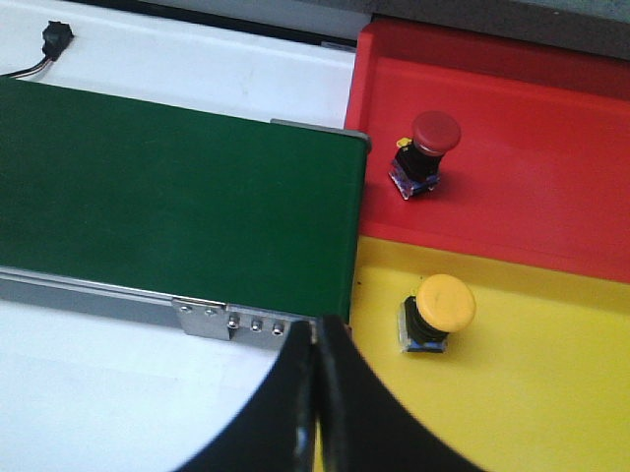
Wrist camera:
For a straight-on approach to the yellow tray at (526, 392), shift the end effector one hundred fifty-one millimetres right and one hundred sixty-eight millimetres down.
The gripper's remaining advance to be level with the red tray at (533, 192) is three hundred thirty millimetres.
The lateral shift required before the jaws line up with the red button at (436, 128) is ninety millimetres right.
